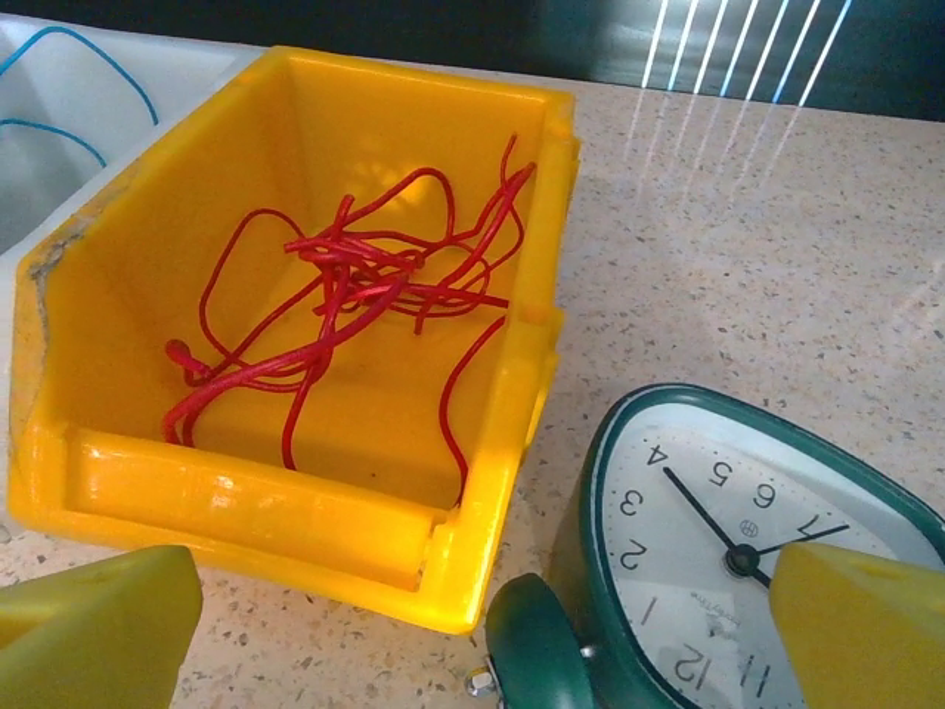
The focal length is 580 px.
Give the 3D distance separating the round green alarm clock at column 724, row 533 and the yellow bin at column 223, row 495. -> They're about 11.9 centimetres apart.
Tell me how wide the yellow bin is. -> It's about 12.4 centimetres across.
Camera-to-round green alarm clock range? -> About 13.5 centimetres from the camera.
